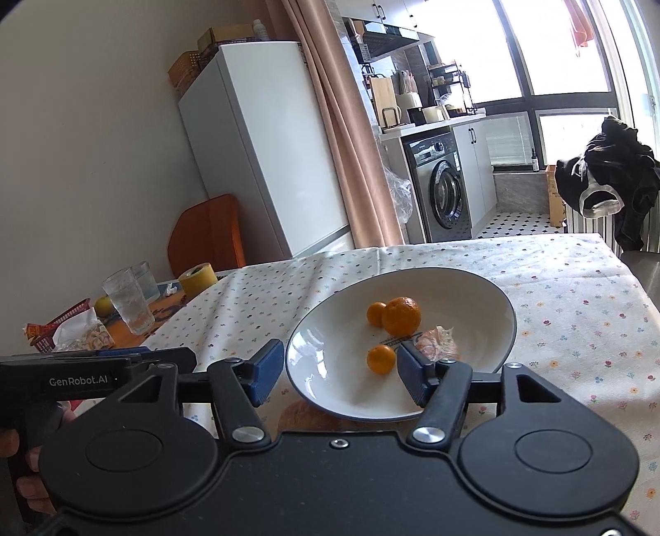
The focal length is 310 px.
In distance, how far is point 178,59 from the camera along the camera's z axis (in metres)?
1.024

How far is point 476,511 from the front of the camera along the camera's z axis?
0.112 feet

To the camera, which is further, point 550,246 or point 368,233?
point 368,233

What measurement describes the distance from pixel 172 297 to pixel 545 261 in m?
0.759

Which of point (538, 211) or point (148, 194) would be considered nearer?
point (148, 194)

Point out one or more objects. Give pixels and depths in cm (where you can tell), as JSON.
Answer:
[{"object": "red basket", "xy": [45, 342]}, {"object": "white plate", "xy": [454, 285], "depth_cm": 31.1}]

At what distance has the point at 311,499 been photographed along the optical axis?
4.0 cm

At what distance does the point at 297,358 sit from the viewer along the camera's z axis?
0.891ft

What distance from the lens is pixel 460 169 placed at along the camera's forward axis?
1974 mm

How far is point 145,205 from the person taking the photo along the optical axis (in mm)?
1198

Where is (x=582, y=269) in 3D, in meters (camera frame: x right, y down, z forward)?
(0.298, -0.004, 0.292)

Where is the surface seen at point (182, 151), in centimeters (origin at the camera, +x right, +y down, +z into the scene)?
(-76.9, -58.9, 128.7)

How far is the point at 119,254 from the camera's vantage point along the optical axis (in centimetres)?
112.7

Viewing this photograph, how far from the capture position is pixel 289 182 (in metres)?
1.108

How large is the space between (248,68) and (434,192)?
125.5cm

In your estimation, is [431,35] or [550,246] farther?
[431,35]

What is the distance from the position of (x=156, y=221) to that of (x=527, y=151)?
280.3 centimetres

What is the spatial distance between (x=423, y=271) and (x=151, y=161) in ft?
4.578
